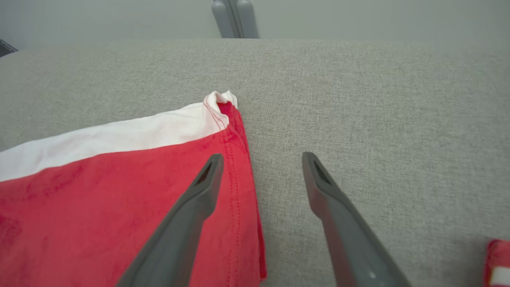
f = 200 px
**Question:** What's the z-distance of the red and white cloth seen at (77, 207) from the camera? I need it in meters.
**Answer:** 0.153

